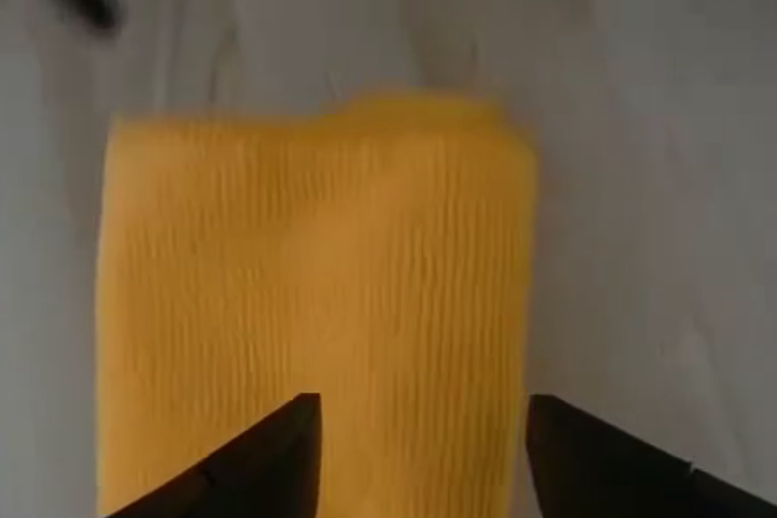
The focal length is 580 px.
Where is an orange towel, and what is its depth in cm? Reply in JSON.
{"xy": [313, 268], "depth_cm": 12.3}
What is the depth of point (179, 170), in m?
0.123
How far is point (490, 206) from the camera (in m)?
0.114
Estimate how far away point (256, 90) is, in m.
0.164
